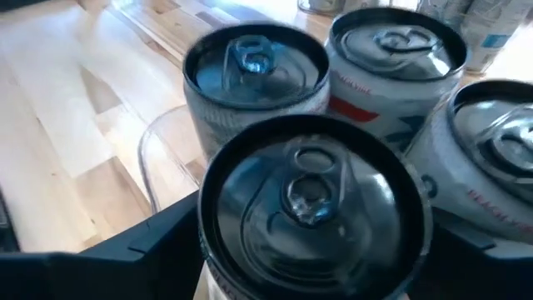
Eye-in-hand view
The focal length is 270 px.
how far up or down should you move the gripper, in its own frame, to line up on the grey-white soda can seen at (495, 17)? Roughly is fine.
9 centimeters up
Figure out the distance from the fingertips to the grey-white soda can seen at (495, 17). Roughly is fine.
~35 centimeters
